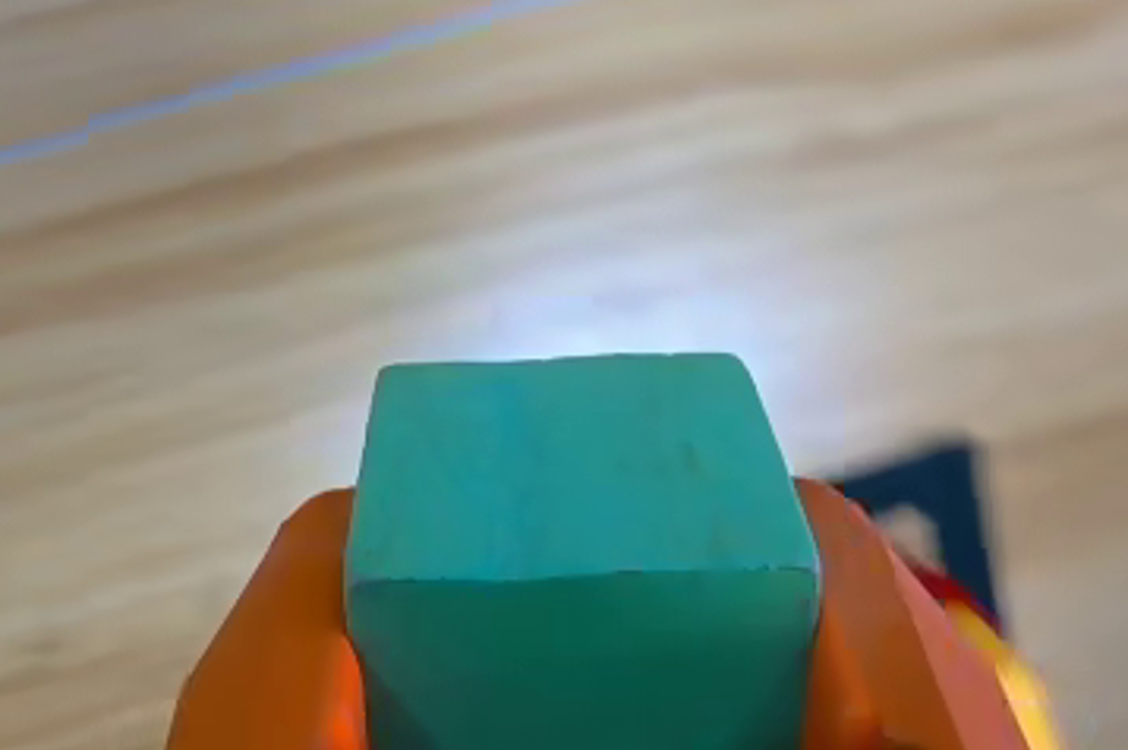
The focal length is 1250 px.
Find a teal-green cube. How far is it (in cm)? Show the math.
Location: (578, 559)
Edge pixels: (347, 610), (816, 594)
Size in pixels = √((816 - 347)² + (610 - 594)²) = 469 px
Actual size ≈ 4.1 cm
Depth = focal length × actual size / size in pixels = 1250 × 4.1 / 469 = 10.9 cm
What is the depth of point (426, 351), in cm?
35.2
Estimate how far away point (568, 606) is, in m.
0.109
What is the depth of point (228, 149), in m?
0.333
